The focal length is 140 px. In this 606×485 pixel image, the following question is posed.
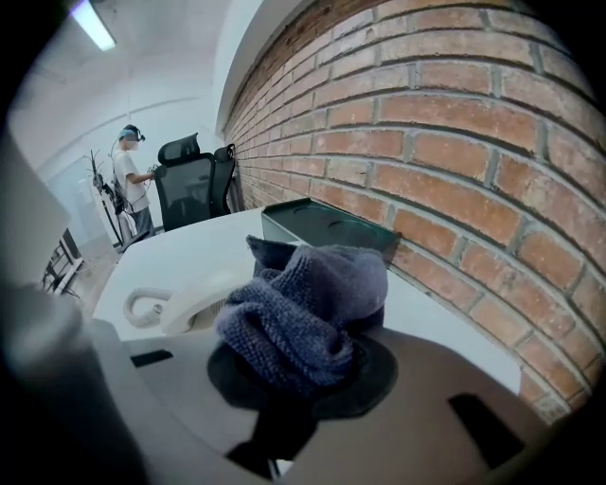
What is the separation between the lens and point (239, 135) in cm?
98.7

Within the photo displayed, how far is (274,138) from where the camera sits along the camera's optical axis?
1.649 feet

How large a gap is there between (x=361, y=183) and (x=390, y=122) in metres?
0.121

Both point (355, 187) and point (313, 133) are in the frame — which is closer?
point (355, 187)

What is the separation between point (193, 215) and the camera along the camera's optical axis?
80.6 centimetres

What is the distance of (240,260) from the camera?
0.896 feet

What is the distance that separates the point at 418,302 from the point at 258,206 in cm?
96.5

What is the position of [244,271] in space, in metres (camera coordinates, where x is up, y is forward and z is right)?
(-0.054, 0.247, -0.111)

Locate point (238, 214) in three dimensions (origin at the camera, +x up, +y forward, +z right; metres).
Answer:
(0.100, 0.494, -0.249)

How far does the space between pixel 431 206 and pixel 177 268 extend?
18.66 inches

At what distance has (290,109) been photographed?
36.3 cm

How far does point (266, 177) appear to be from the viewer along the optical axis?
68.0cm

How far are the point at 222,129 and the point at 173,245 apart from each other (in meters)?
2.355

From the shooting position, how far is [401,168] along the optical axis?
0.188 metres

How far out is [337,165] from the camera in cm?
29.5

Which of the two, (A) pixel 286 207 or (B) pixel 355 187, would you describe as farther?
(A) pixel 286 207

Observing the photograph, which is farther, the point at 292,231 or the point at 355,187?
the point at 355,187
